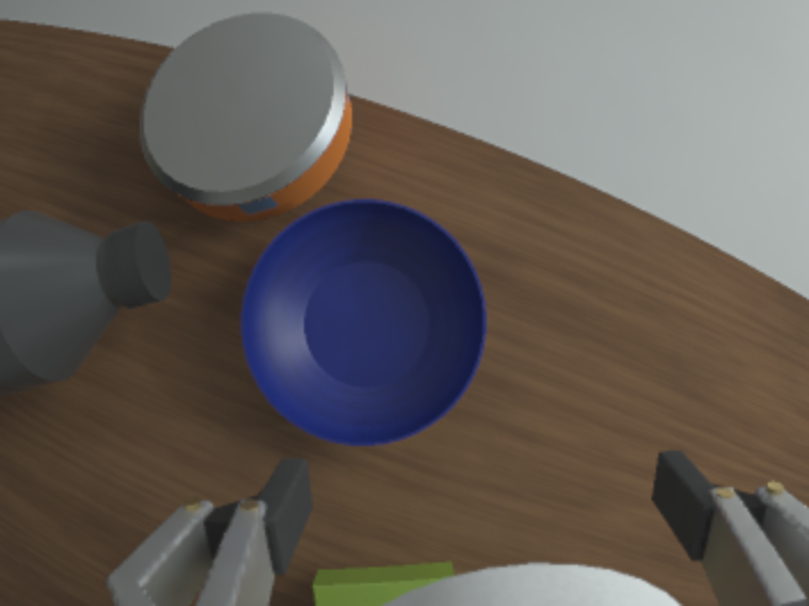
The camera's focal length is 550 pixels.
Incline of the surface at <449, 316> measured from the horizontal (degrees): 38°
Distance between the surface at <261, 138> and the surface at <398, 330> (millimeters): 91 mm
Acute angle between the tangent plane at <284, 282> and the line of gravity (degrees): 48°
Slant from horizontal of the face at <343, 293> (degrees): 0°
